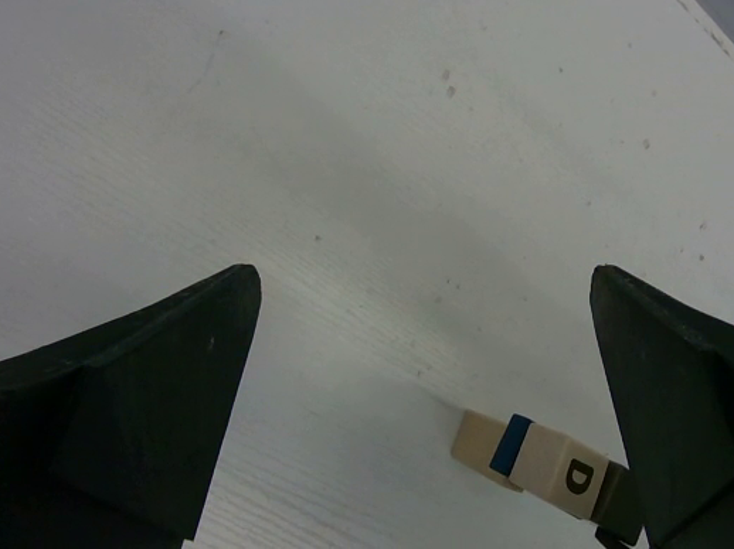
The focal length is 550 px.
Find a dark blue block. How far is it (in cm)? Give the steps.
Position in the image: (512, 442)
Endpoints: (498, 471), (522, 417)
Size in pixels = sqrt((522 - 498)^2 + (471 - 417)^2) = 59 px
Actual size ≈ 3.2 cm
Depth = focal length * actual size / size in pixels = 550 * 3.2 / 59 = 29.8 cm
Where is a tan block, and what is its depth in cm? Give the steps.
Position in the image: (559, 470)
Endpoints: (521, 450), (599, 490)
Size in pixels = sqrt((599 - 521)^2 + (490 - 450)^2) = 88 px
Actual size ≈ 4.3 cm
Depth = focal length * actual size / size in pixels = 550 * 4.3 / 88 = 26.9 cm
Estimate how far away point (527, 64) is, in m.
0.41
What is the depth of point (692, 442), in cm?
9.0
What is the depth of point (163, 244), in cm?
28.8
